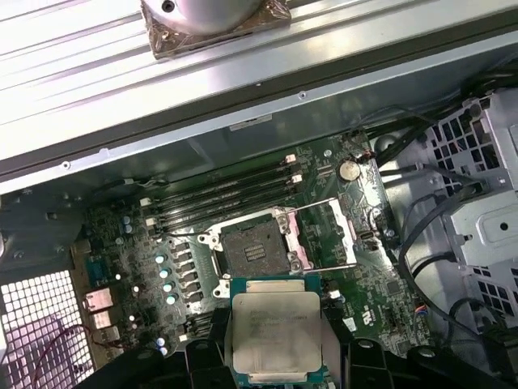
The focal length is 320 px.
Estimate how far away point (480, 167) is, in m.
0.269
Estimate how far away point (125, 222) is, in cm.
31.7
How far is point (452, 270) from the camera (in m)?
0.328
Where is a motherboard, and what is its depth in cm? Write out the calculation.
Position in the image: (304, 208)
Opposite edges: (91, 320), (398, 237)
Size in pixels = sqrt((398 - 91)^2 + (320 - 237)^2) = 318 px
Actual size: about 30.2 cm
Distance = focal length * actual size / size in pixels = 320 * 30.2 / 318 = 30.4 cm
